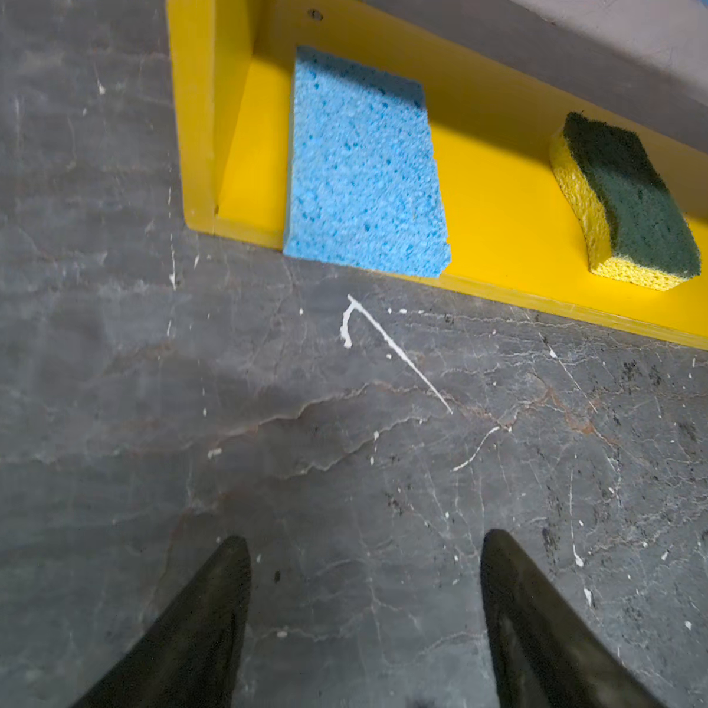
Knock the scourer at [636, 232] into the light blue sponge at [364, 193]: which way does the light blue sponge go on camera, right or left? Left.
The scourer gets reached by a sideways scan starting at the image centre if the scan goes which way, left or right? Right.
